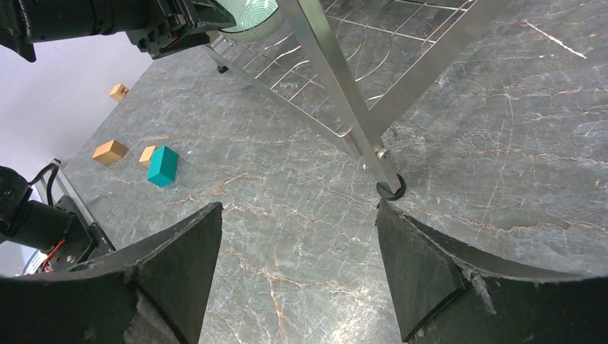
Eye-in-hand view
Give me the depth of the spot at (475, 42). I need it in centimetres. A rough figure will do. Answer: 29
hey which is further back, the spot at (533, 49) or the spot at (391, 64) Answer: spot at (391, 64)
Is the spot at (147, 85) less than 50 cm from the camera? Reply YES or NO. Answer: NO
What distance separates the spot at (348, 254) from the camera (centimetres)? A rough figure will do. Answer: 25
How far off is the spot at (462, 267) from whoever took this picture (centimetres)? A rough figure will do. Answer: 7
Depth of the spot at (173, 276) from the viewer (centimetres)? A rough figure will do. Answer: 9
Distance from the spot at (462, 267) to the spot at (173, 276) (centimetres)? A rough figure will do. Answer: 8
